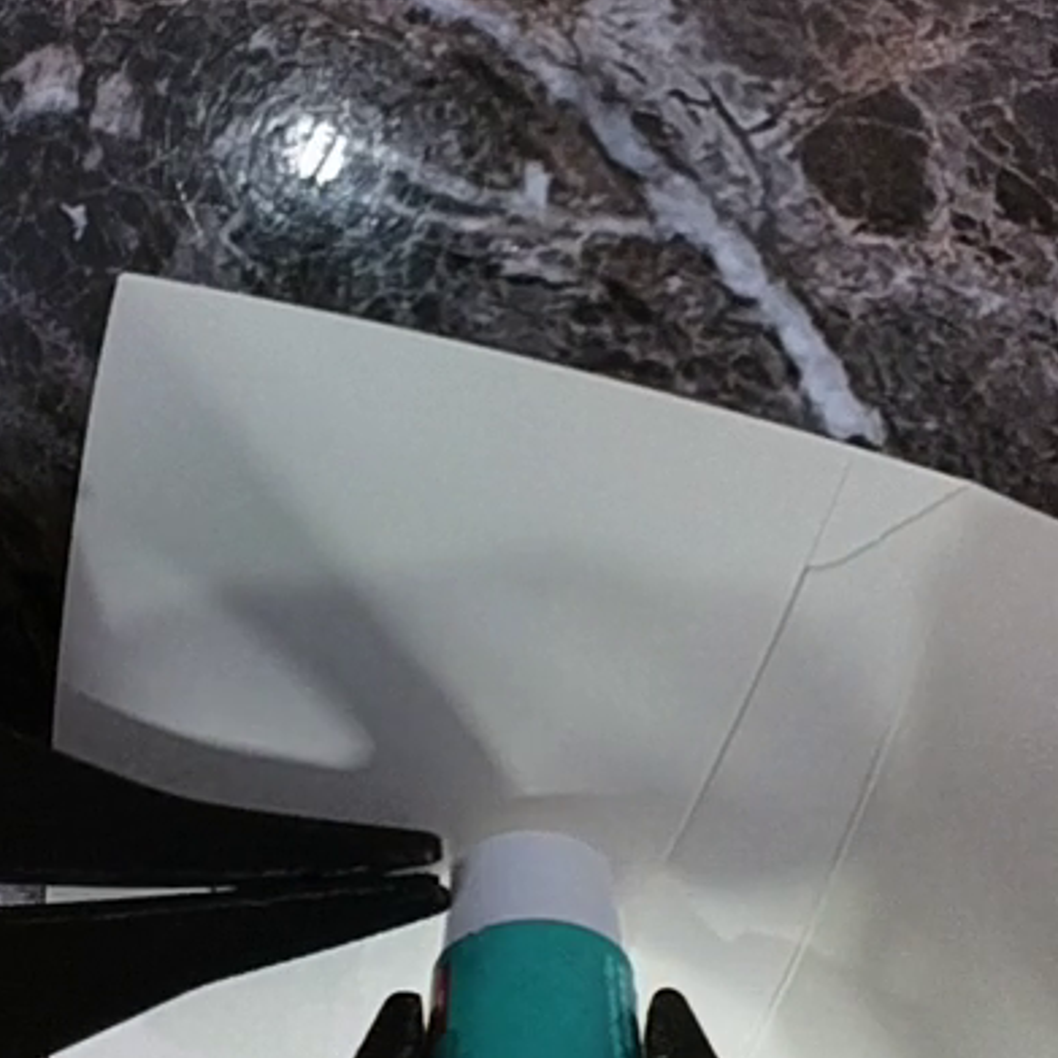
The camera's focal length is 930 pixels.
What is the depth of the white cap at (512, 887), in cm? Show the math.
Actual span ≈ 1.9 cm
Edges: (452, 889), (611, 886)
Span in pixels = √((611 - 452)² + (889 - 886)²) = 159 px
Depth = focal length · actual span / span in pixels = 930 · 1.9 / 159 = 11.1 cm
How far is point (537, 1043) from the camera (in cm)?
7.8
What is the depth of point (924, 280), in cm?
9.6
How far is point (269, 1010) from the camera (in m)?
0.13
